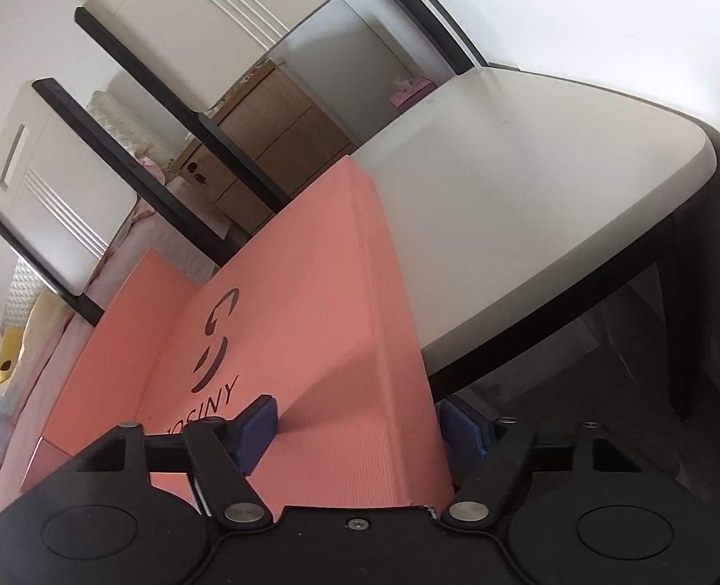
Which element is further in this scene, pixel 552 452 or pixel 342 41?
pixel 342 41

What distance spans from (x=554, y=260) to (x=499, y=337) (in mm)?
43

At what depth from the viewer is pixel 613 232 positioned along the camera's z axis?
13.8cm

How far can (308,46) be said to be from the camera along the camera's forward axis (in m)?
1.070

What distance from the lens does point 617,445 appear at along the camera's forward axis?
0.070m

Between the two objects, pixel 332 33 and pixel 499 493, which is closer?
pixel 499 493

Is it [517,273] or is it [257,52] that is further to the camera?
[257,52]

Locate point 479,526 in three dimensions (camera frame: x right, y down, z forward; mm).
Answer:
(19, 37, 51)

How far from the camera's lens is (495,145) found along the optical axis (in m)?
0.240

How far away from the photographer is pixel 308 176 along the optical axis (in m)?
0.967

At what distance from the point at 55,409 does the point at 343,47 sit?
125.4cm

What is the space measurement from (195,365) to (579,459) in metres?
0.270

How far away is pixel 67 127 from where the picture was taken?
1.356 feet

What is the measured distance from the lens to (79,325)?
59.9cm

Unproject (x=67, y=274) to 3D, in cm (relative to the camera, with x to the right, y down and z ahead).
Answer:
(-53.8, -3.9, 55.4)

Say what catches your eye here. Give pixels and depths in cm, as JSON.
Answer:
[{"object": "white table", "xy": [509, 195], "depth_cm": 19.6}]

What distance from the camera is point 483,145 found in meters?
0.251

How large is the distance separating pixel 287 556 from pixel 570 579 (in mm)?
41
